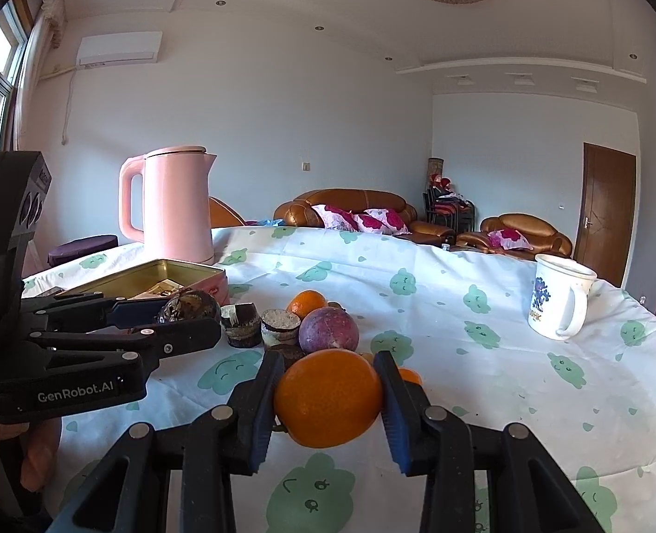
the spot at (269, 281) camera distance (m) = 0.44
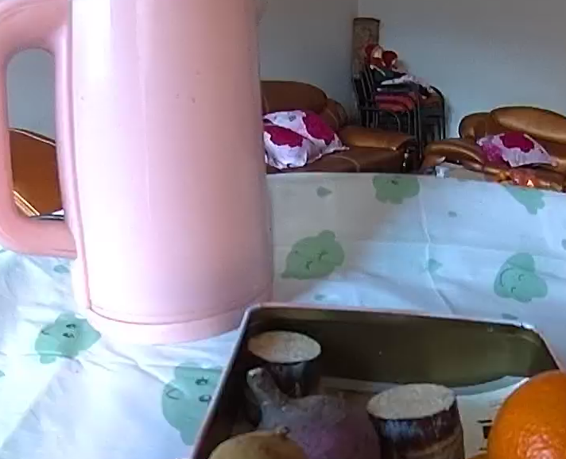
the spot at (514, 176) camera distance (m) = 2.18
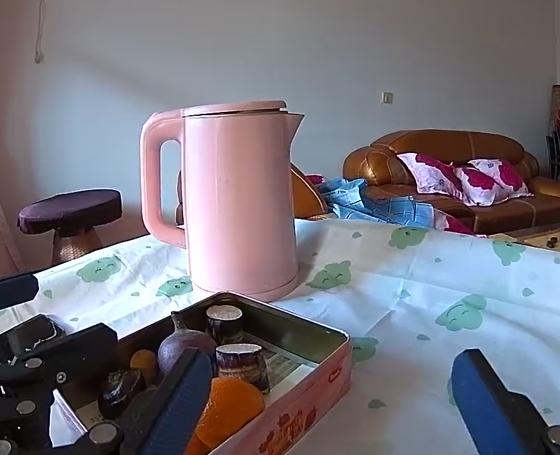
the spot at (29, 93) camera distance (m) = 2.00
